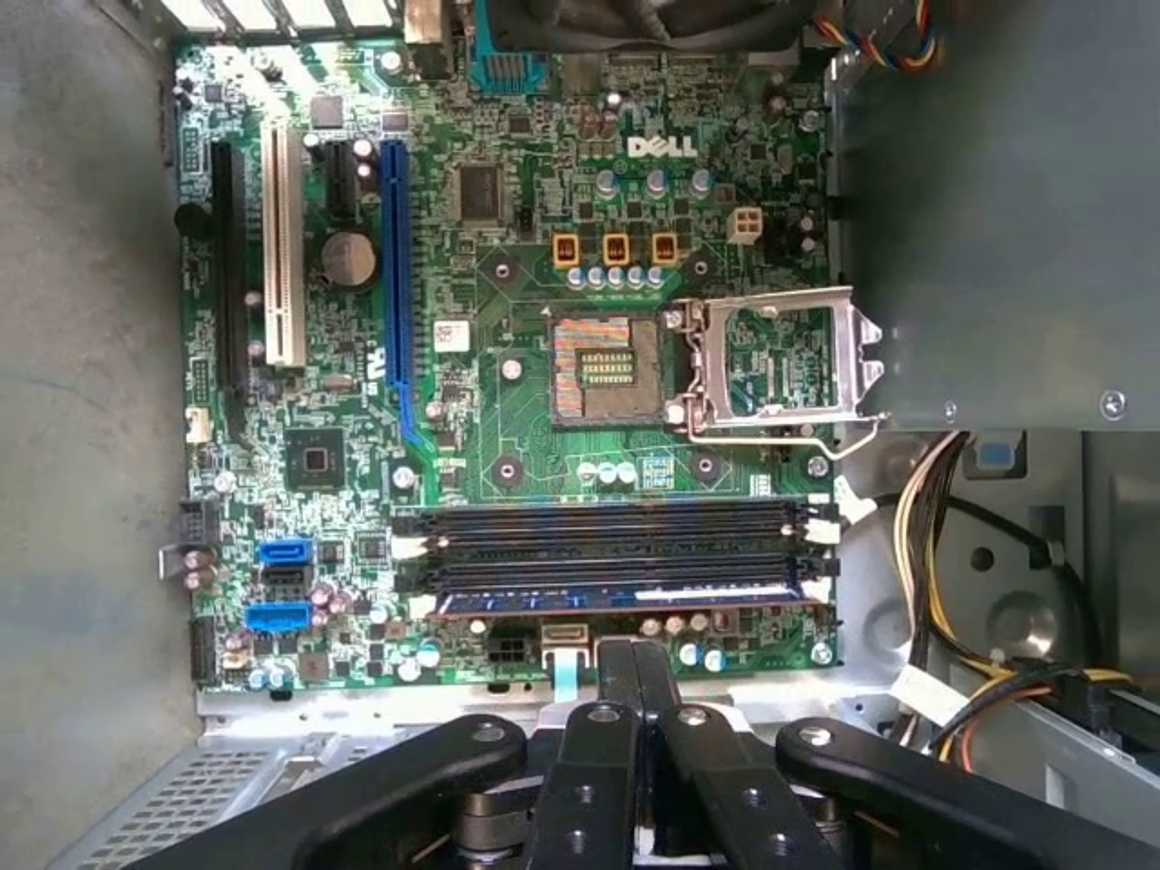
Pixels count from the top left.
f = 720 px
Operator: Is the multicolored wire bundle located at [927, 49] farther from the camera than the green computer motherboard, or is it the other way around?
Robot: The green computer motherboard.
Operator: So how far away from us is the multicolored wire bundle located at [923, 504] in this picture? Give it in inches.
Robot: 10.7 inches.
